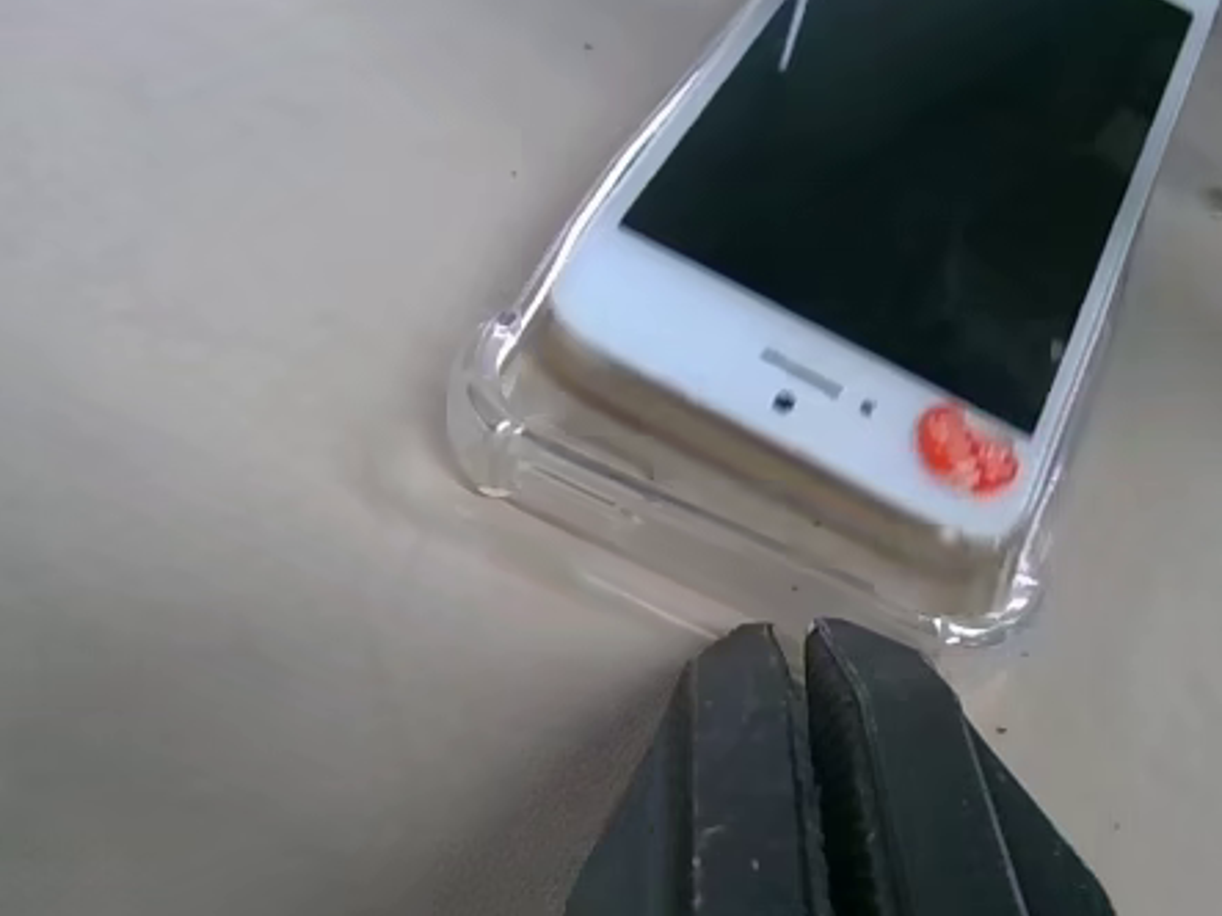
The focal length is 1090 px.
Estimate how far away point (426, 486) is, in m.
0.107
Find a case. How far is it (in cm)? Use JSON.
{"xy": [682, 536], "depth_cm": 10.9}
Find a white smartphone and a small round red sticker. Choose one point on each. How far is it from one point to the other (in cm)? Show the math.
White smartphone: at (842, 274), depth ≈ 11.7 cm
Small round red sticker: at (969, 459), depth ≈ 11.1 cm
Gap across the image ≈ 2.4 cm
Depth gap = 11.7 - 11.1 = 0.6 cm
Straight-line distance = √(gap across the image² + depth gap²) = √(2.4² + 0.6²) = 2.5 cm
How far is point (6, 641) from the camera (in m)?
0.091
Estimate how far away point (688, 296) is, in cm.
11.0
